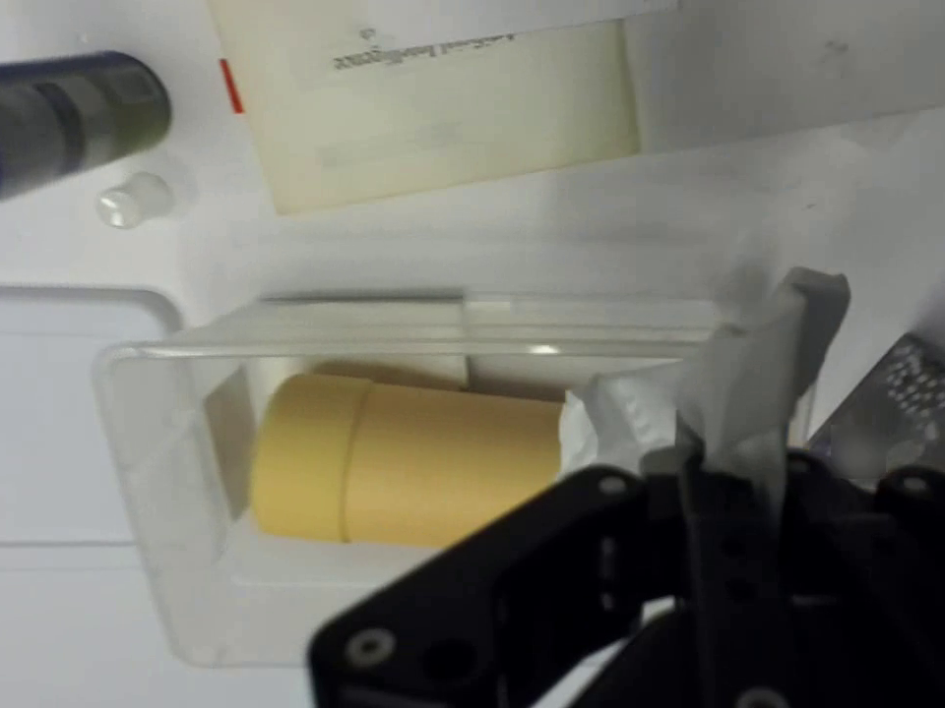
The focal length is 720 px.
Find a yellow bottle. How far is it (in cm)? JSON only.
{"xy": [435, 461], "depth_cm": 38.2}
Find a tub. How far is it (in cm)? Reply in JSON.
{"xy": [134, 461], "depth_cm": 36.2}
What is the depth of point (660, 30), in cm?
32.7
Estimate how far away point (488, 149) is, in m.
0.350
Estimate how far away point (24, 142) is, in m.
0.271
